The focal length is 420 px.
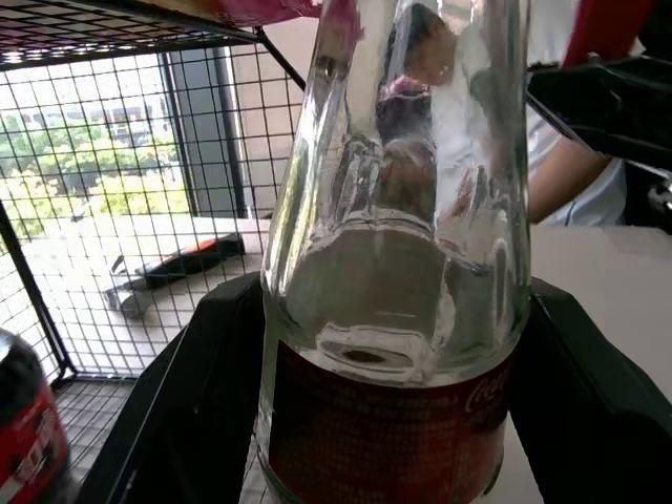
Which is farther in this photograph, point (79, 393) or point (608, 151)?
point (79, 393)

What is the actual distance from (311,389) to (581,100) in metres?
0.11

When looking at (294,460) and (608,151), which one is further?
(608,151)

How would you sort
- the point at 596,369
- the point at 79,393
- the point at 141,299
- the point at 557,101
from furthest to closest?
the point at 141,299, the point at 79,393, the point at 557,101, the point at 596,369

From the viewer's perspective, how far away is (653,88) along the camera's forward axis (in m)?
0.11

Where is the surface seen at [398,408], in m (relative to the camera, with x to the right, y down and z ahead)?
(0.009, 0.024, 0.064)

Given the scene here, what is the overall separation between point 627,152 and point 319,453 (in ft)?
0.40

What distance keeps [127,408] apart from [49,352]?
0.989 feet

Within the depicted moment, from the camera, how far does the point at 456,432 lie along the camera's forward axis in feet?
0.22

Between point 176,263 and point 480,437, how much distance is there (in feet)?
1.39

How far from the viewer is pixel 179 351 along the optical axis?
0.224ft

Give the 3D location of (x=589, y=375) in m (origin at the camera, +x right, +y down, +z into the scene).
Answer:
(0.037, 0.018, 0.060)

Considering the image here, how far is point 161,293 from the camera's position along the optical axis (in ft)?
1.36

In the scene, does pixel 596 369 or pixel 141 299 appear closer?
pixel 596 369

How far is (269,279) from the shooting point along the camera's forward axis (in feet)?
0.24

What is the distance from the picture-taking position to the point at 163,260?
0.45 meters

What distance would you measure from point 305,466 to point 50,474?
12.2 centimetres

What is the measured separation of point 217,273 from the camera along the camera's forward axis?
0.45 meters

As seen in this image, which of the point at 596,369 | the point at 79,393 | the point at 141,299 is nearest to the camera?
the point at 596,369

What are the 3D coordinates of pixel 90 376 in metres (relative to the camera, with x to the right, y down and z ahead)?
(-0.179, 0.090, 0.296)

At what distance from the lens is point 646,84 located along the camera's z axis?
11.1cm

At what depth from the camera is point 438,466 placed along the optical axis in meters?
0.07
